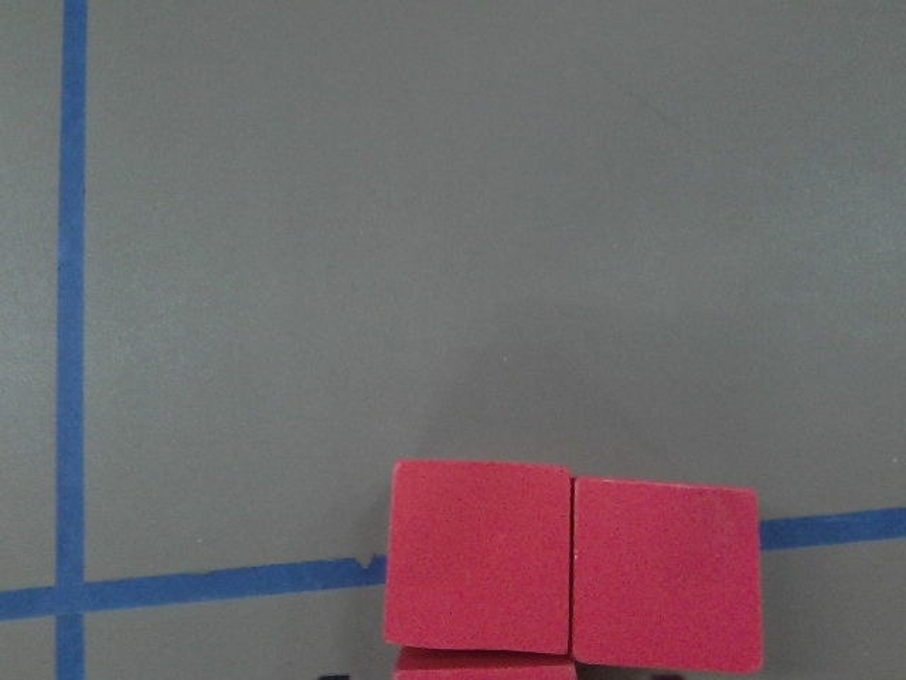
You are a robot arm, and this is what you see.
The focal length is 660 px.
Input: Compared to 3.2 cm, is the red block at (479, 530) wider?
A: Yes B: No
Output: A
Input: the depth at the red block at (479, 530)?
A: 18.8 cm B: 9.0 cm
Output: A
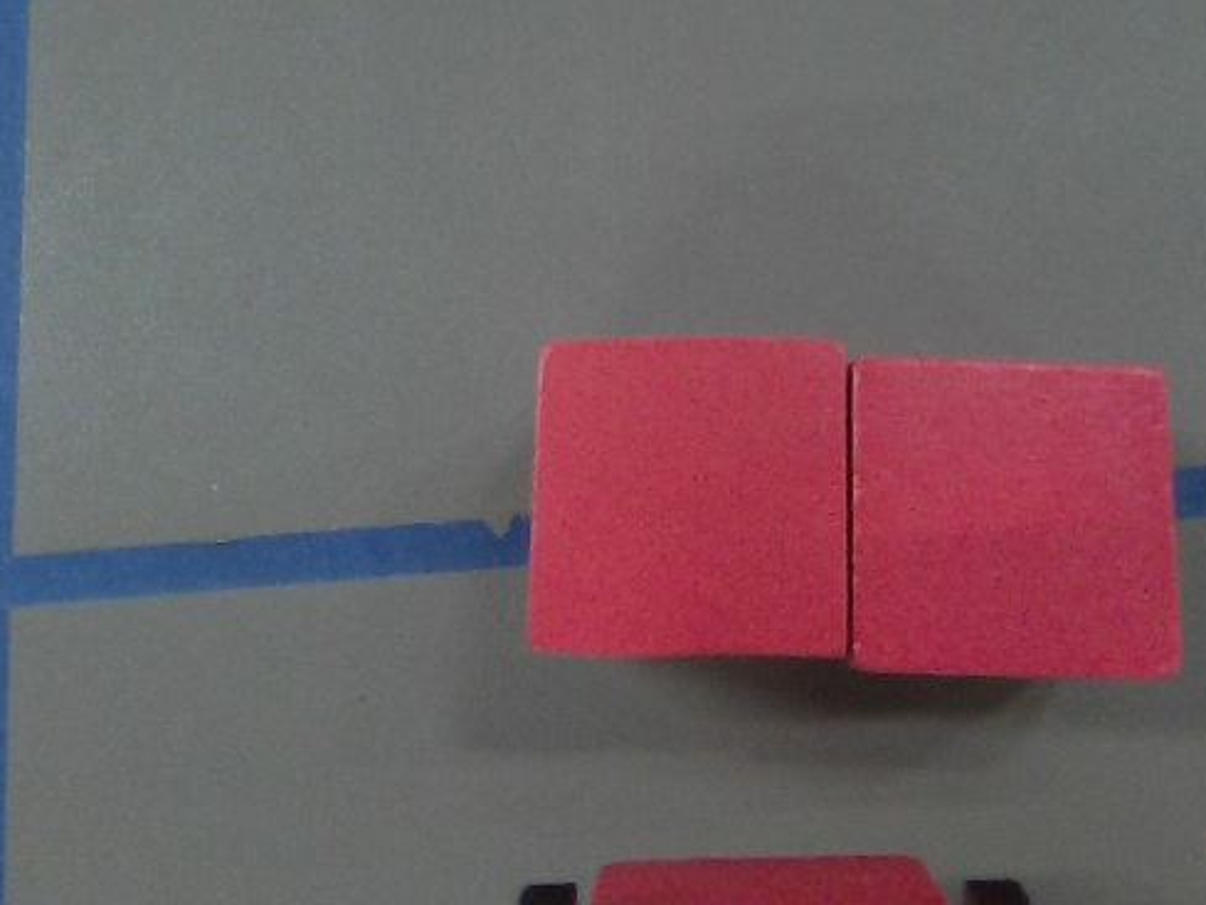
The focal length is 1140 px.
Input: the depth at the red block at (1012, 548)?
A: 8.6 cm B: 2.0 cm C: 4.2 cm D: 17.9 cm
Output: D
